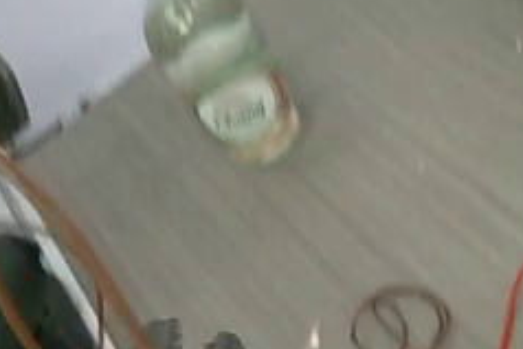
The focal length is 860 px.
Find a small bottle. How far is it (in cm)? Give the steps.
Position in the image: (207, 47)
Opposite edges: (165, 71), (252, 20)
Size in pixels = sqrt((252 - 165)^2 + (71 - 20)^2) = 101 px
Real size: about 6.0 cm
Distance from the camera = focal length * real size / size in pixels = 860 * 6.0 / 101 = 51.1 cm
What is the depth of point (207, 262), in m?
0.553
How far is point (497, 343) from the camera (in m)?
0.433
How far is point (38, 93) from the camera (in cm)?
76.2
